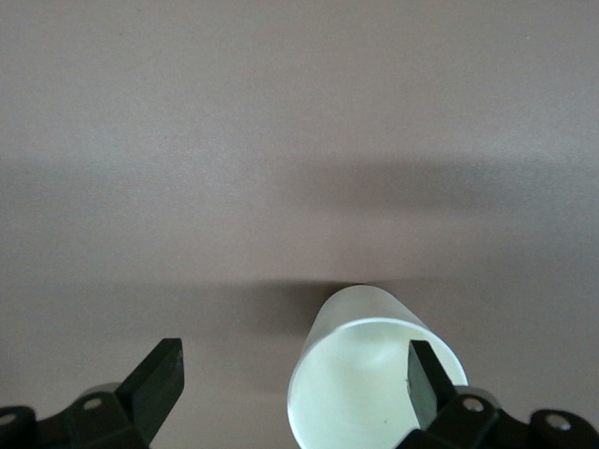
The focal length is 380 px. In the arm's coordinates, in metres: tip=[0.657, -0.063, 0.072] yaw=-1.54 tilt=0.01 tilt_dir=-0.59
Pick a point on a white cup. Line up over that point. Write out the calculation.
White cup: pixel (372, 416)
Going straight down, the gripper lands at: (295, 360)
Offset right in the picture ≈ 0.038 m
Offset up in the picture ≈ -0.048 m
Picture right, in the arm's axes = (cos(yaw), sin(yaw)) = (cos(-1.54), sin(-1.54)) = (0.031, -1.000)
Picture up, in the arm's axes = (-sin(yaw), cos(yaw)) = (1.000, 0.031)
Move = offset right × picture right + offset up × picture up = 0.038 × (0.031, -1.000) + (-0.048) × (1.000, 0.031) = (-0.047, -0.039) m
Target = tip + move = (0.657, -0.063) + (-0.047, -0.039) = (0.610, -0.102) m
Length of the move = √((-0.047)² + (-0.039)²) = 0.061 m
Already lined up (within 0.02 m)? 0.061 ≥ 0.02, so no
